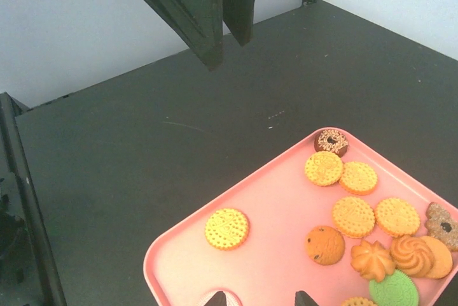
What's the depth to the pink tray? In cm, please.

28.1 centimeters

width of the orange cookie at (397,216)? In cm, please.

4.7 centimeters

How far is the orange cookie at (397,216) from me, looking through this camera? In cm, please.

30.5 centimeters

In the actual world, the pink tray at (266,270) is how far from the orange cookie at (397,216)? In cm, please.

15.7 centimeters

